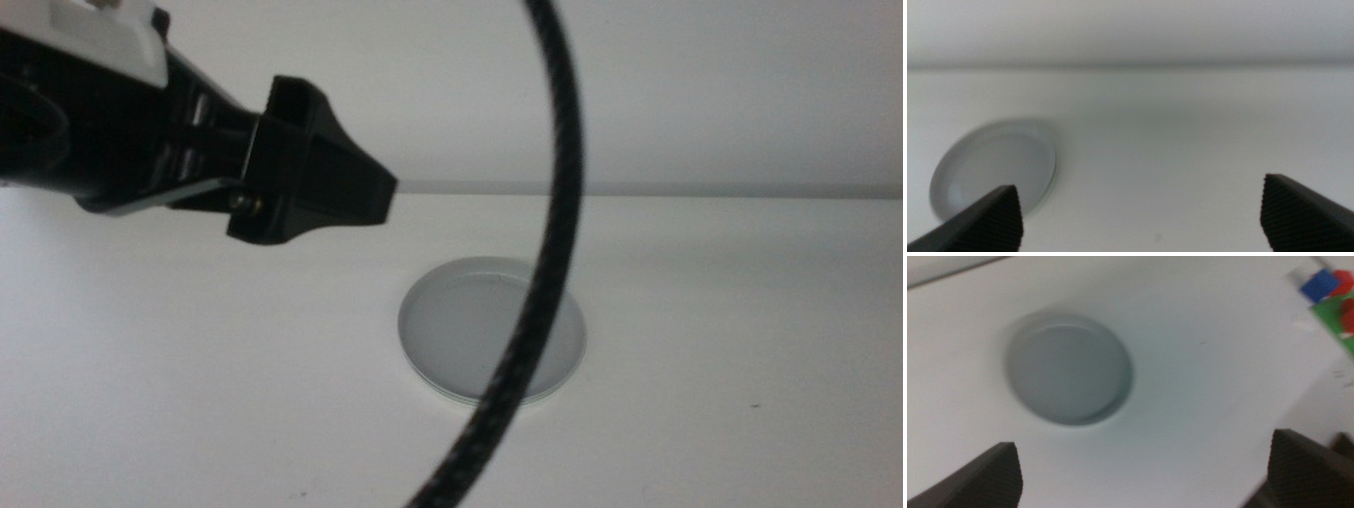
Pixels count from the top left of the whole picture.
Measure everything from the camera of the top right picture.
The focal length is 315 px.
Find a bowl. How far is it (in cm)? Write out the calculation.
Position in the image: (990, 171)
Opposite edges: (934, 174), (1056, 164)
Size in the image = √((1056 - 934)² + (174 - 164)²) = 122 px
Real size ≈ 19.4 cm
Distance = focal length · real size / size in the image = 315 · 19.4 / 122 = 50.1 cm
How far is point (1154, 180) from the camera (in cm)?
47.5
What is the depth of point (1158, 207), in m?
0.444
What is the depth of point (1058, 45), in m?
0.677
